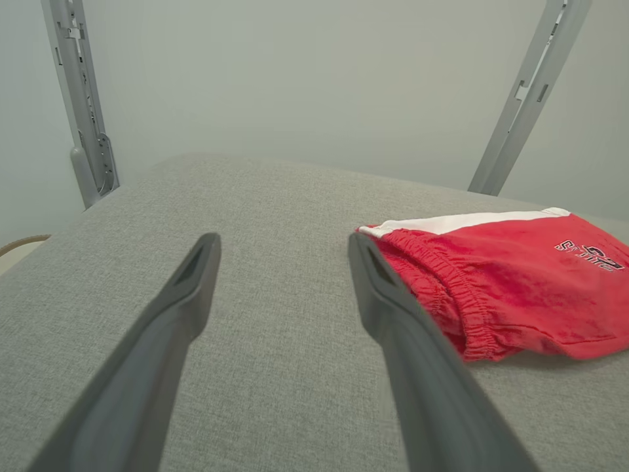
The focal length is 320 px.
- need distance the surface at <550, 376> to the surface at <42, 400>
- I'd say 33.5 centimetres.
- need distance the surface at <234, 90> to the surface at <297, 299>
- I'd say 62.8 centimetres.
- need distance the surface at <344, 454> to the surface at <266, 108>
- I'd say 70.7 centimetres.
